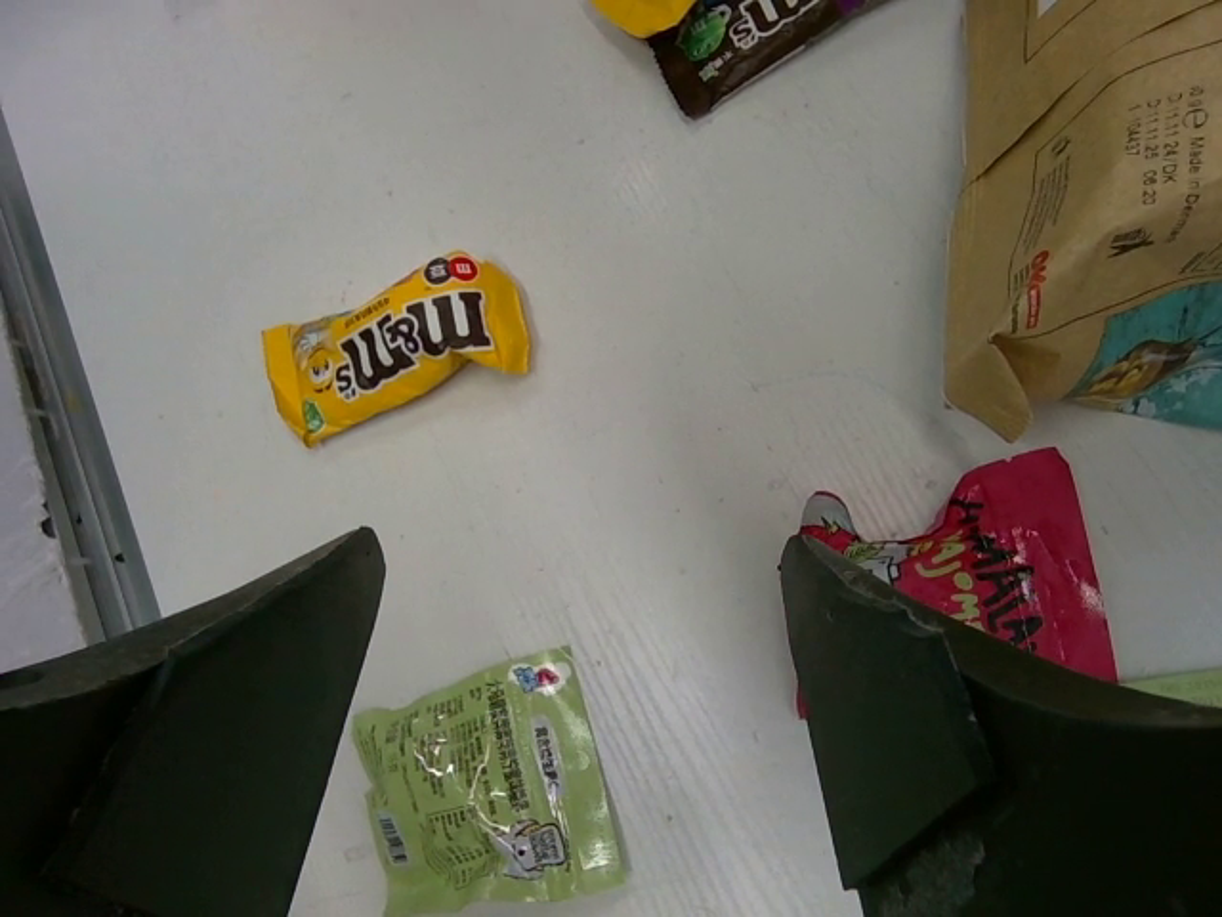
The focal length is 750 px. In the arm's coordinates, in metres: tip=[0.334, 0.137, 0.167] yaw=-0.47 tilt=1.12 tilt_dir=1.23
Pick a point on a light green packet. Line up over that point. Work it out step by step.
Light green packet: pixel (489, 810)
Where the gripper would land: (696, 592)
Gap right in the image ≈ -0.080 m
Gap up in the image ≈ -0.083 m
Image right, in the arm's axes = (cos(yaw), sin(yaw)) = (cos(-0.47), sin(-0.47)) = (0.892, -0.453)
Image up, in the arm's axes = (-sin(yaw), cos(yaw)) = (0.453, 0.892)
Move = gap right × image right + gap up × image up = -0.080 × (0.892, -0.453) + (-0.083) × (0.453, 0.892) = (-0.109, -0.038) m
Goal = tip + move = (0.334, 0.137) + (-0.109, -0.038) = (0.225, 0.099) m
Distance to move = √((-0.109)² + (-0.038)²) = 0.115 m
Lined up before the move (within 0.02 m)? 0.115 ≥ 0.02, so no
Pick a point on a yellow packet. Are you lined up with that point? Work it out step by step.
Yellow packet: pixel (346, 367)
Where the gripper would land: (696, 592)
Gap right in the image ≈ -0.150 m
Gap up in the image ≈ 0.097 m
Image right, in the arm's axes = (cos(yaw), sin(yaw)) = (cos(-0.47), sin(-0.47)) = (0.892, -0.453)
Image up, in the arm's axes = (-sin(yaw), cos(yaw)) = (0.453, 0.892)
Move = gap right × image right + gap up × image up = -0.150 × (0.892, -0.453) + 0.097 × (0.453, 0.892) = (-0.090, 0.154) m
Goal = tip + move = (0.334, 0.137) + (-0.090, 0.154) = (0.244, 0.291) m
Distance to move = √((-0.090)² + 0.154²) = 0.178 m
Lined up (within 0.02 m)? 0.178 ≥ 0.02, so no
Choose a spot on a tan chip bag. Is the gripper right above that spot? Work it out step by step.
Tan chip bag: pixel (1089, 220)
Where the gripper would land: (696, 592)
Gap right in the image ≈ 0.114 m
Gap up in the image ≈ 0.084 m
Image right, in the arm's axes = (cos(yaw), sin(yaw)) = (cos(-0.47), sin(-0.47)) = (0.892, -0.453)
Image up, in the arm's axes = (-sin(yaw), cos(yaw)) = (0.453, 0.892)
Move = gap right × image right + gap up × image up = 0.114 × (0.892, -0.453) + 0.084 × (0.453, 0.892) = (0.140, 0.023) m
Goal = tip + move = (0.334, 0.137) + (0.140, 0.023) = (0.474, 0.160) m
Distance to move = √(0.140² + 0.023²) = 0.142 m
Lined up (within 0.02 m)? 0.142 ≥ 0.02, so no
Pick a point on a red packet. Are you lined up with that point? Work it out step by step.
Red packet: pixel (1003, 564)
Where the gripper would land: (696, 592)
Gap right in the image ≈ 0.107 m
Gap up in the image ≈ 0.007 m
Image right, in the arm's axes = (cos(yaw), sin(yaw)) = (cos(-0.47), sin(-0.47)) = (0.892, -0.453)
Image up, in the arm's axes = (-sin(yaw), cos(yaw)) = (0.453, 0.892)
Move = gap right × image right + gap up × image up = 0.107 × (0.892, -0.453) + 0.007 × (0.453, 0.892) = (0.099, -0.042) m
Goal = tip + move = (0.334, 0.137) + (0.099, -0.042) = (0.433, 0.095) m
Distance to move = √(0.099² + (-0.042)²) = 0.108 m
Lined up (within 0.02 m)? 0.108 ≥ 0.02, so no
